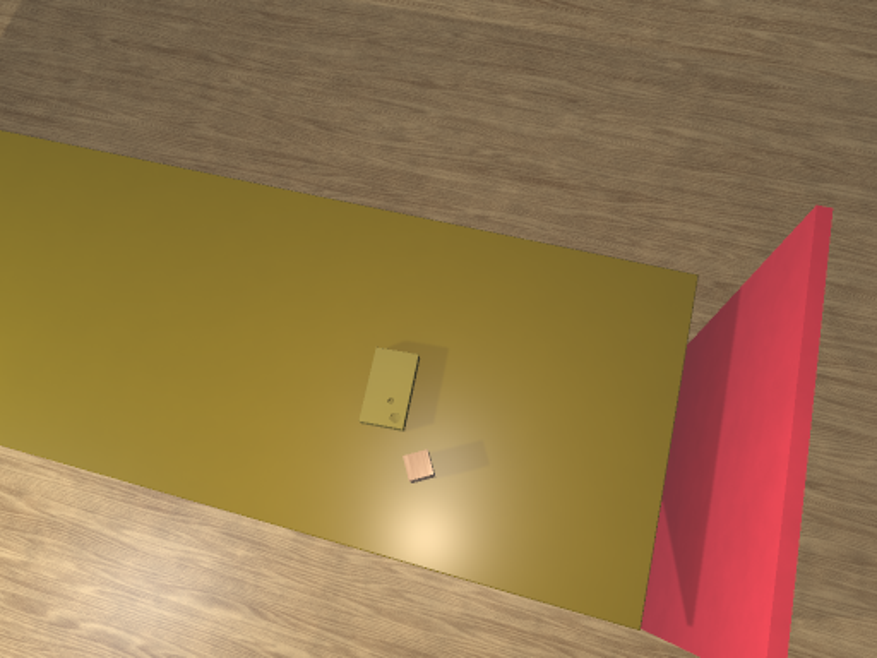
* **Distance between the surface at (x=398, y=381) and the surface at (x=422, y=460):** 0.13 m
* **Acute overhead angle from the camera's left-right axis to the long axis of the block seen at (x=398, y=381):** 79 degrees
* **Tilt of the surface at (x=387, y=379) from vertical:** 90 degrees
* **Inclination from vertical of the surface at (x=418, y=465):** 89 degrees
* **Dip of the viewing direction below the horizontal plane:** 71 degrees
